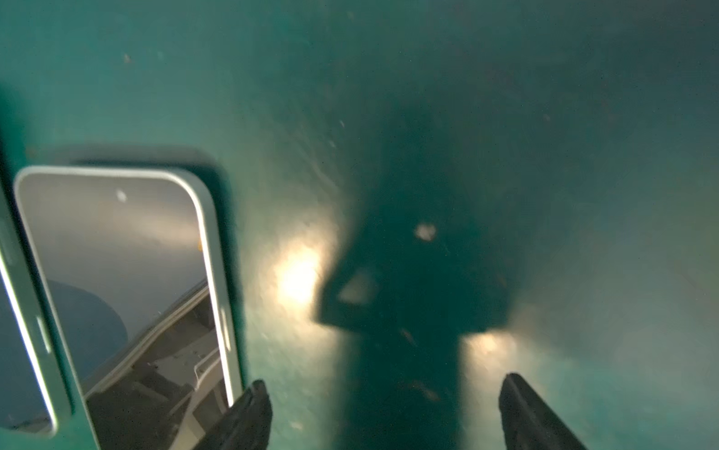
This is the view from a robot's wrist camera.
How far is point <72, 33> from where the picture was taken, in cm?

10.8cm

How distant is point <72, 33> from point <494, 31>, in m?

0.137m

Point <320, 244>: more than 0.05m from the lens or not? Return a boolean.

true

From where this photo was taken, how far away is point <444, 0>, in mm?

85mm

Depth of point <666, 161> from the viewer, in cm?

8.6cm

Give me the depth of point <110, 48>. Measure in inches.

4.2in

